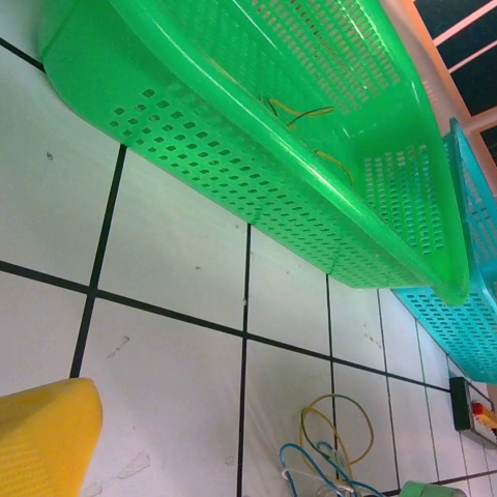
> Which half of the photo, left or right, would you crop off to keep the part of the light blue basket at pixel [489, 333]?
left
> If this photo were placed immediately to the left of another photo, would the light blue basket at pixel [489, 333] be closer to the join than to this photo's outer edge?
yes
